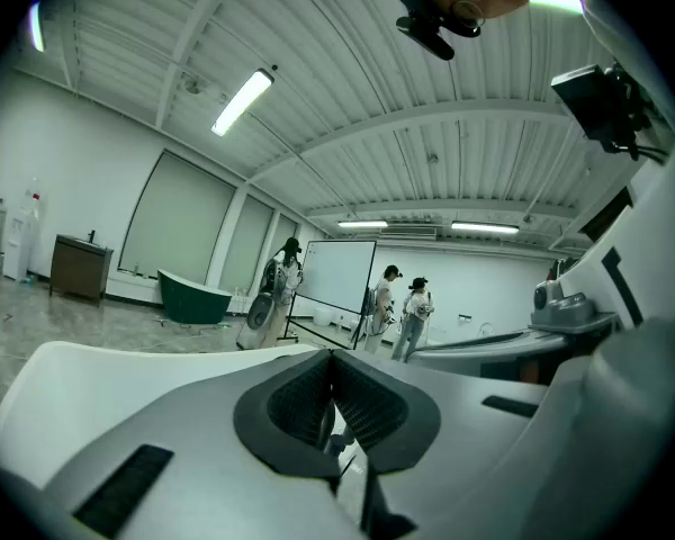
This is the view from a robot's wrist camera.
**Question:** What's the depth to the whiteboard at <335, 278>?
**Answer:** 3035 mm

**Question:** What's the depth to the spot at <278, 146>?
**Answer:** 2864 mm

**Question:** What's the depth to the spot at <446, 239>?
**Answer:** 5040 mm

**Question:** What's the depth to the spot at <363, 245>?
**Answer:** 2828 mm

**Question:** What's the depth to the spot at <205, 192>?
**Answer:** 3245 mm

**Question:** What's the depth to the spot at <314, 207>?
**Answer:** 5333 mm

